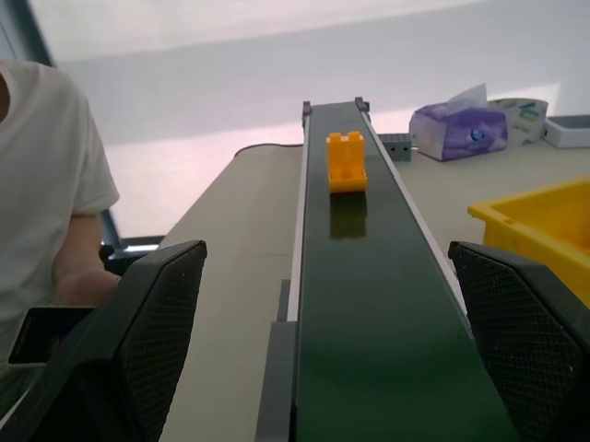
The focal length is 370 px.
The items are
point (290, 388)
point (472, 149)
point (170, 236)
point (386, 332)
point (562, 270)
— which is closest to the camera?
point (290, 388)

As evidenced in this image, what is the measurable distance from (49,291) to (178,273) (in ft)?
2.126

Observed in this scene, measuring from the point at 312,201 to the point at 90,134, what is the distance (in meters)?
0.560

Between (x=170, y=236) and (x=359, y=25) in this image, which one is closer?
(x=170, y=236)

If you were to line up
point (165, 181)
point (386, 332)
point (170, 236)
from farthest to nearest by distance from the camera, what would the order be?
point (165, 181) > point (170, 236) > point (386, 332)

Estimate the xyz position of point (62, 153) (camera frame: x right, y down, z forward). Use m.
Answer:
(-0.386, -0.117, 0.605)

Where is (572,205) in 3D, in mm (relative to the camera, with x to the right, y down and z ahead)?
(226, -14, 290)

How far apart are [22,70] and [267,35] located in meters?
0.487

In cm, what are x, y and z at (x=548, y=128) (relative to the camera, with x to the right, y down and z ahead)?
(40.5, -15.1, 57.2)

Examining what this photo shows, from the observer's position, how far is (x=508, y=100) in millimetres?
607

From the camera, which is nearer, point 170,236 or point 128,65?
point 170,236

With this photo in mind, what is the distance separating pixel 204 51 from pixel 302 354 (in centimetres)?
85.6

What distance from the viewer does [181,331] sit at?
0.266ft

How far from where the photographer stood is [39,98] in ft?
1.913

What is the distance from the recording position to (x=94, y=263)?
60.1 cm

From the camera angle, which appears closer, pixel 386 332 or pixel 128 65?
pixel 386 332

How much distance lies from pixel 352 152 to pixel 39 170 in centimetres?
52.2

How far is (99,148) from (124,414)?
0.759m

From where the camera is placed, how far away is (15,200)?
0.545m

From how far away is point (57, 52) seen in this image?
882 mm

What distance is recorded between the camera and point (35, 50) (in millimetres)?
875

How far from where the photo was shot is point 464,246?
9.6 cm

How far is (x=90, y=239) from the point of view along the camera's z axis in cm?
66.0
